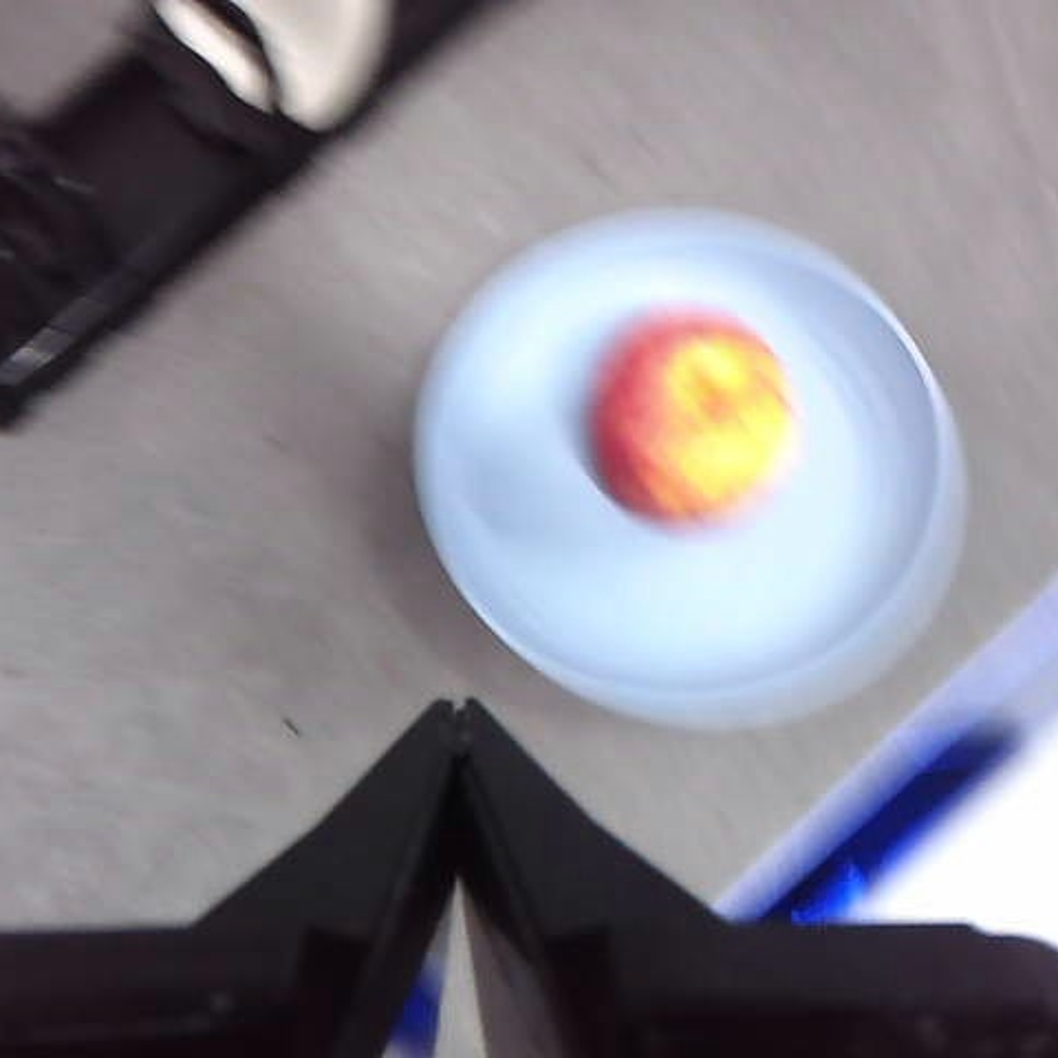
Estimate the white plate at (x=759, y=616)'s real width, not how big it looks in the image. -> I'd estimate 19.8 cm.
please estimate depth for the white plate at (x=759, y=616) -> About 38.1 cm.
